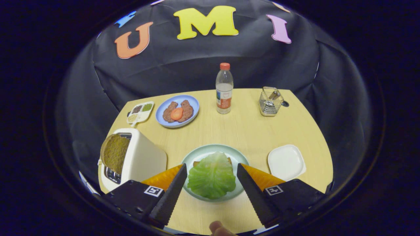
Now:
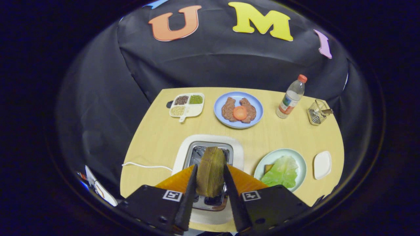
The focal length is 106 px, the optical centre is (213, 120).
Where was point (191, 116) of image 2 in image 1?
[141, 122]
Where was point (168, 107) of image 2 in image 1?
[127, 115]
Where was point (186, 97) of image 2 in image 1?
[141, 106]
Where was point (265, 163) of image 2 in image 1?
[193, 160]
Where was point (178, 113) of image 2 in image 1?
[132, 120]
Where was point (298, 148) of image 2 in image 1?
[243, 144]
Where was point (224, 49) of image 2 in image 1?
[171, 58]
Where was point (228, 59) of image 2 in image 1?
[176, 67]
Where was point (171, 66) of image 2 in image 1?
[132, 80]
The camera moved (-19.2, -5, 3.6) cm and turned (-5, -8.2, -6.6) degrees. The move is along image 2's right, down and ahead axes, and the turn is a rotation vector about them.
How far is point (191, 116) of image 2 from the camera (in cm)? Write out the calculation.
Same point in image 1: (141, 122)
Lens distortion: too large to triangulate
Depth ≈ 44.4 cm
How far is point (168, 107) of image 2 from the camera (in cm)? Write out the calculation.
Same point in image 1: (127, 115)
Lens distortion: too large to triangulate
Depth ≈ 49.0 cm
